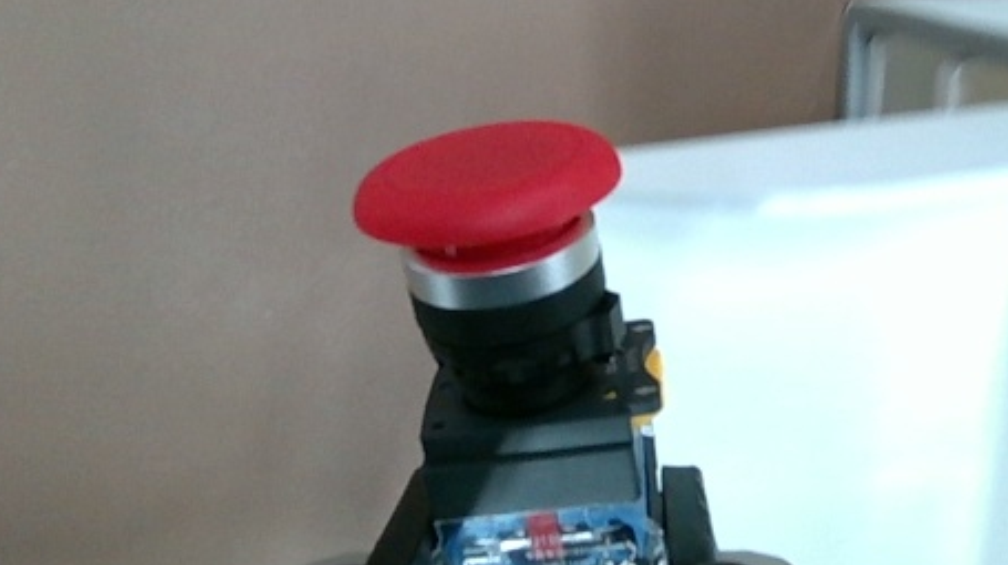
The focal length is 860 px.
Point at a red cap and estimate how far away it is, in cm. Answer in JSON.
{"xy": [490, 196], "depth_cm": 11.8}
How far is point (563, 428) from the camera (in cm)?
12.6
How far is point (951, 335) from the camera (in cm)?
28.9
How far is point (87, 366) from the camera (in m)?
0.386
